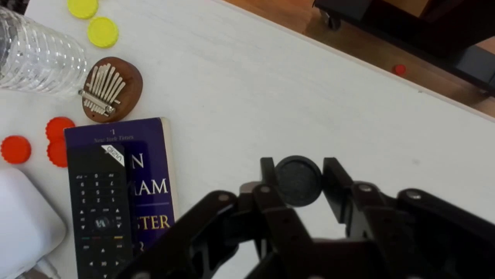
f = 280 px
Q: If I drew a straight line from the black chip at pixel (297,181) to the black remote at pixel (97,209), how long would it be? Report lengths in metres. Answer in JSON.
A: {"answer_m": 0.20}
